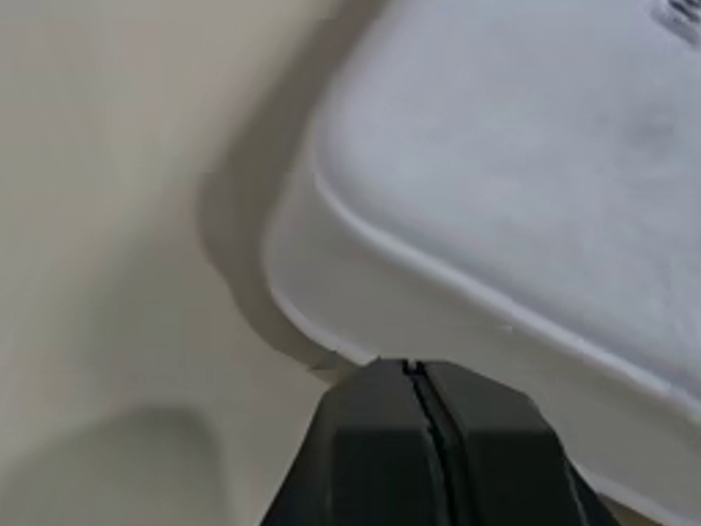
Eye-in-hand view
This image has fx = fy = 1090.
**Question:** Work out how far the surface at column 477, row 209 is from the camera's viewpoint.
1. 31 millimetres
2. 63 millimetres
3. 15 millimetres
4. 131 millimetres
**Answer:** 4. 131 millimetres

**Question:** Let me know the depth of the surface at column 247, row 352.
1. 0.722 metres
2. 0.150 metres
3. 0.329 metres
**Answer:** 2. 0.150 metres

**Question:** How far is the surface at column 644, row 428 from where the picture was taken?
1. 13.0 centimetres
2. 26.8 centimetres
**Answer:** 1. 13.0 centimetres

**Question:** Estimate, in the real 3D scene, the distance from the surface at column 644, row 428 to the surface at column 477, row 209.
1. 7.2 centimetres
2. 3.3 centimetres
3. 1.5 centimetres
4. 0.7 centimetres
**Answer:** 2. 3.3 centimetres

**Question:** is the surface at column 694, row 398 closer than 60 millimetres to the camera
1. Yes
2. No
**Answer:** 2. No

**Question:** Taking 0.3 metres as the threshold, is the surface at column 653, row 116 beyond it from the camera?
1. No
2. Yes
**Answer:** 1. No

